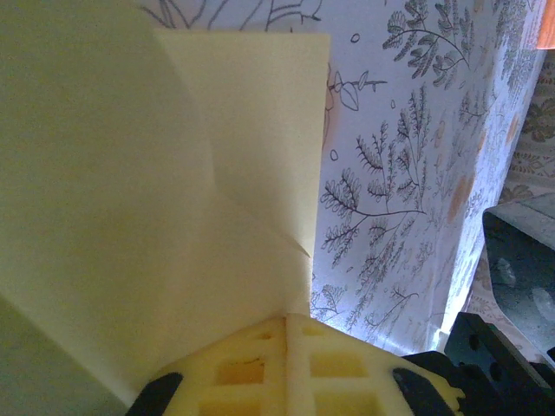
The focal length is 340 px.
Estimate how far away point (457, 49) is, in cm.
15.3
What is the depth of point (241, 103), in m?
0.061
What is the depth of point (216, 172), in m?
0.061
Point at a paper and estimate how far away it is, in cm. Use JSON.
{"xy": [159, 217], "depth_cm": 5.5}
